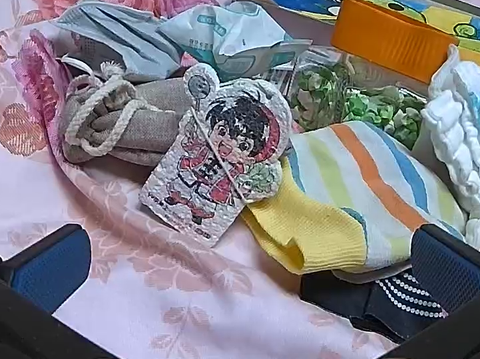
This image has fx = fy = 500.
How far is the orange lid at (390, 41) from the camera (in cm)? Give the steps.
True size ≈ 4.3 cm
Edges: (381, 66), (401, 14)
Size in the image = sqrt((401 - 381)^2 + (66 - 14)^2) = 56 px
Distance = focal length * true size / size in the image = 500 * 4.3 / 56 = 38.4 cm
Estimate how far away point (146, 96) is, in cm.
30.7
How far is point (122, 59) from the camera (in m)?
0.310
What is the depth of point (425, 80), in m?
0.351
